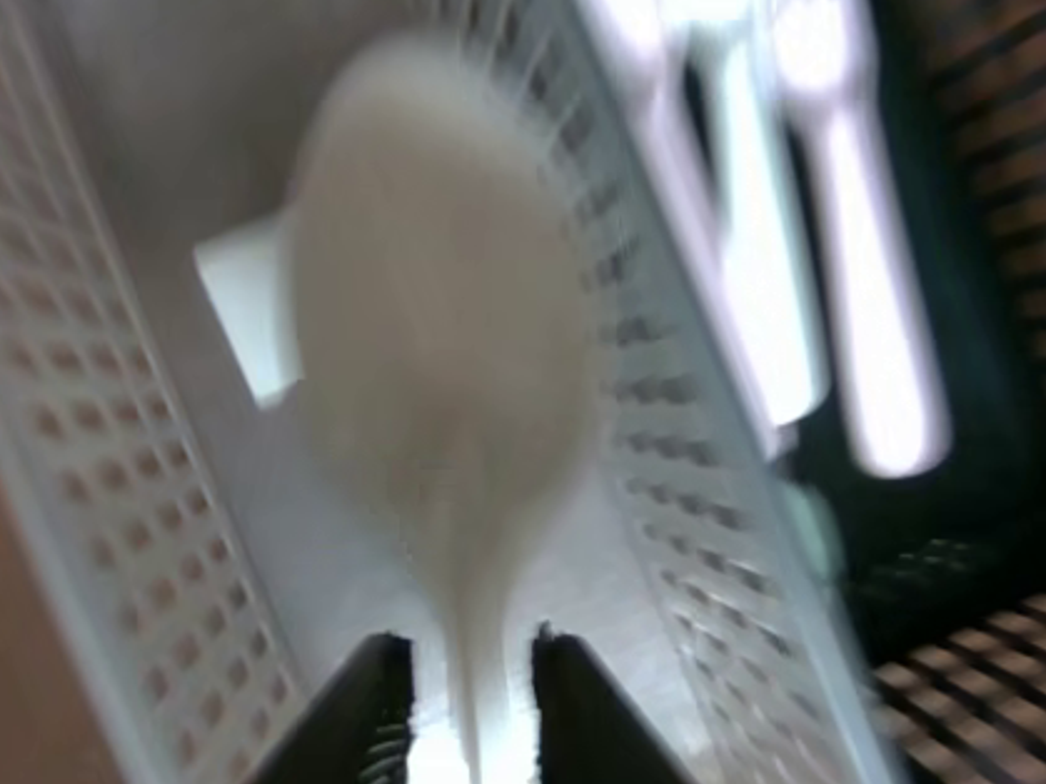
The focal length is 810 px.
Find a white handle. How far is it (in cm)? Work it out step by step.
Position in the image: (897, 425)
Endpoints: (830, 110), (908, 474)
Size in the image = sqrt((908 - 830)^2 + (474 - 110)^2) = 372 px
Actual size: about 10.9 cm
Depth = focal length * actual size / size in the image = 810 * 10.9 / 372 = 23.7 cm
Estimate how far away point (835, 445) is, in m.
0.240
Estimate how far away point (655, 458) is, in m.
0.190
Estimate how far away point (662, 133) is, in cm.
23.6
